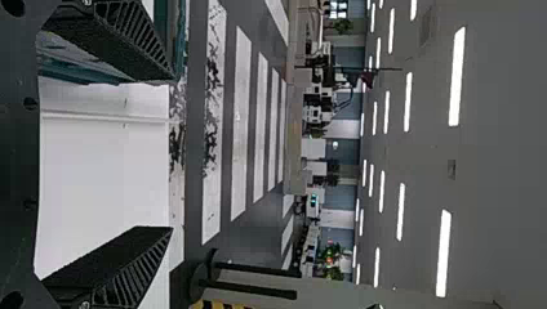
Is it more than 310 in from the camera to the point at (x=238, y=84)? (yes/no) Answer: No
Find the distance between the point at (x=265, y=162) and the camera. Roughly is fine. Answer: Its depth is about 479 cm.
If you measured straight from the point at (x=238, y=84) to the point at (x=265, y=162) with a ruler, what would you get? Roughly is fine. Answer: About 184 cm, straight-line.
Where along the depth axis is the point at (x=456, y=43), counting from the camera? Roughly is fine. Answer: Maybe 372 cm.
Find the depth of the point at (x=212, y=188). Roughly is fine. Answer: Close to 271 cm.
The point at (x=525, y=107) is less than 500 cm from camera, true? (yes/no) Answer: Yes
